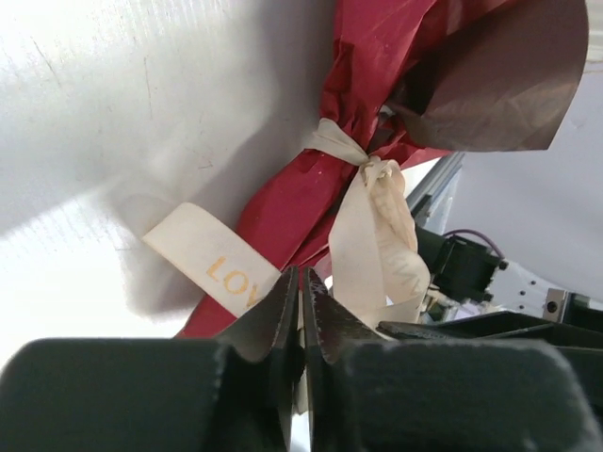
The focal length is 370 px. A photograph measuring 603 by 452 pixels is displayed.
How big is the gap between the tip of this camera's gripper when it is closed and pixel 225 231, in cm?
5.1

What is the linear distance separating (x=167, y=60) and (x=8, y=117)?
0.204 ft

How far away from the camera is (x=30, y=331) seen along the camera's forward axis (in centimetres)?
15.1

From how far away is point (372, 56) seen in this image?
169 millimetres

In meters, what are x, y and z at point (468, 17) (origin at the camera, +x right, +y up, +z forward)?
(0.087, 0.113, 0.190)

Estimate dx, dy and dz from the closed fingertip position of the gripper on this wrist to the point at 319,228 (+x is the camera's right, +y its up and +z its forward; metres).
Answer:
(0.011, 0.020, 0.054)

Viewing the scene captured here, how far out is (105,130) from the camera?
0.143m

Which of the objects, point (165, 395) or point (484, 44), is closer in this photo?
point (165, 395)

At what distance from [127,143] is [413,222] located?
147 millimetres

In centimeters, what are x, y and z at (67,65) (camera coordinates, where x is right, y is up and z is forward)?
(-8.0, 5.7, 12.3)

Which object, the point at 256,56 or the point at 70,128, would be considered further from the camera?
the point at 256,56

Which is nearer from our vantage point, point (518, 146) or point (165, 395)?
point (165, 395)

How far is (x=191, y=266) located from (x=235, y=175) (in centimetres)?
6.5

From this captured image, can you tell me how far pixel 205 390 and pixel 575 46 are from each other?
0.674ft

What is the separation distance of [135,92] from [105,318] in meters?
0.108

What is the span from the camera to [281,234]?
0.646 feet

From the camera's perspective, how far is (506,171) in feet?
2.433

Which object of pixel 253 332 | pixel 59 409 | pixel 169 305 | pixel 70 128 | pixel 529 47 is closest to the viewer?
pixel 59 409

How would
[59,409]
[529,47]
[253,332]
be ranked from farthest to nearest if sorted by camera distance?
[529,47]
[253,332]
[59,409]

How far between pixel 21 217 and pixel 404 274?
0.164 meters

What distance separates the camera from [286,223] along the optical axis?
0.198 meters

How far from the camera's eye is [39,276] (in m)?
0.144

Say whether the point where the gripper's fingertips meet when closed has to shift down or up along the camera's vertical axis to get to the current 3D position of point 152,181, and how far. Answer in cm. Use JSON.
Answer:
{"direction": "up", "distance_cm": 4.1}

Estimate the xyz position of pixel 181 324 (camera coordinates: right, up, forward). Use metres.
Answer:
(-0.076, -0.056, 0.227)

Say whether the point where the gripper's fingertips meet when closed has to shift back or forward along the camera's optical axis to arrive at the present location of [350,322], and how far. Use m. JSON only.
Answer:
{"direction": "back", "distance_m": 0.062}

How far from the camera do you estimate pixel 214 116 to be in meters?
0.183

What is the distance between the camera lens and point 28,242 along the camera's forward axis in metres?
0.136
